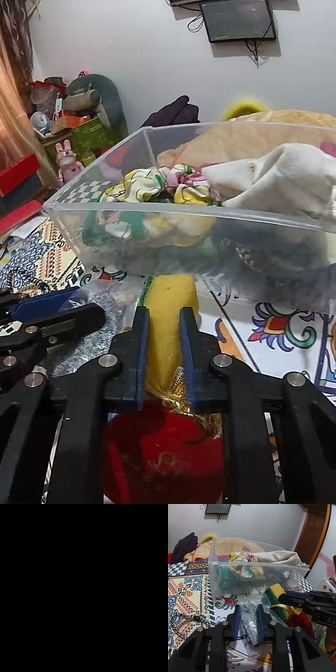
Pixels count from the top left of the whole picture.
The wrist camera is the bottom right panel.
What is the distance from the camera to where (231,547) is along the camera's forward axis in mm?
232

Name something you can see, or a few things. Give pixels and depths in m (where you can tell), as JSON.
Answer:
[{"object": "red drawstring pouch", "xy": [300, 619], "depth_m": 0.119}, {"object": "black-and-white beaded bracelet", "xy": [186, 620]}, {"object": "patterned cloth", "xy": [175, 600]}, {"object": "clear bag", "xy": [250, 620]}, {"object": "clear plastic bin", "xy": [262, 566]}]

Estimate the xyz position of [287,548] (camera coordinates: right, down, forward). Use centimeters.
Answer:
(99.5, -110.5, 197.3)

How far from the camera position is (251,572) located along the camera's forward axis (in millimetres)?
130

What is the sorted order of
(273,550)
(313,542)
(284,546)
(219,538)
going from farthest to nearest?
(284,546)
(313,542)
(273,550)
(219,538)

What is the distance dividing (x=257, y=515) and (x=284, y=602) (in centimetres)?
172.9

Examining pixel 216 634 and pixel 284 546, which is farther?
pixel 284 546

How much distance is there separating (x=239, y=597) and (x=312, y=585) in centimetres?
143.0

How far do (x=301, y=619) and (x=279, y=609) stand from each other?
48 millimetres

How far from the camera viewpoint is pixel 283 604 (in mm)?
127

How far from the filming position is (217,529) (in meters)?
1.089

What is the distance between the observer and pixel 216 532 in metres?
1.114

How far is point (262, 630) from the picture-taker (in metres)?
0.073

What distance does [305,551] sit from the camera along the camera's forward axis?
1667 millimetres

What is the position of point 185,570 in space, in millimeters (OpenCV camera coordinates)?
(-188, -50, 176)

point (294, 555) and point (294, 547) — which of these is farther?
point (294, 547)

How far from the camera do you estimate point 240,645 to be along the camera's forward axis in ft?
0.323

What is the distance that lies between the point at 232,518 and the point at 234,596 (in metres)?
1.540
